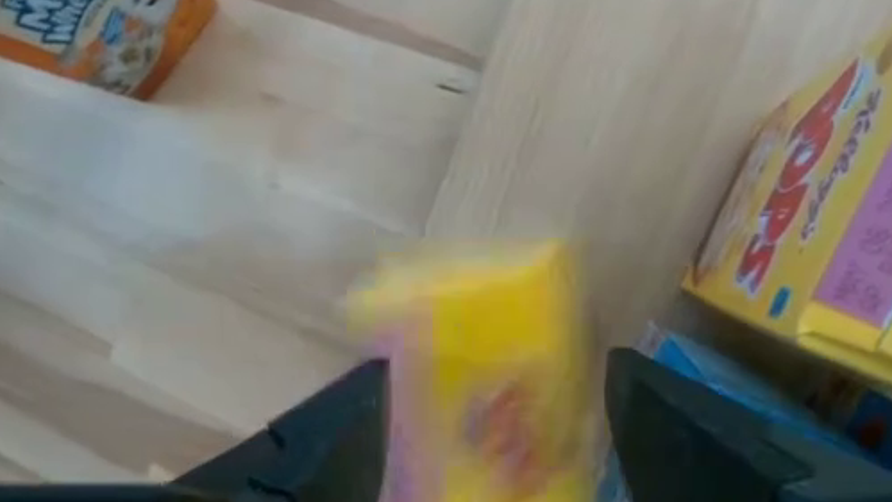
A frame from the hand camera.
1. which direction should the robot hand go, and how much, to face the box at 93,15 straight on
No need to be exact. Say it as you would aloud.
Seventeen centimetres left and seven centimetres up
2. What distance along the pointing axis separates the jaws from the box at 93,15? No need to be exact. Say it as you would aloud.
Nineteen centimetres
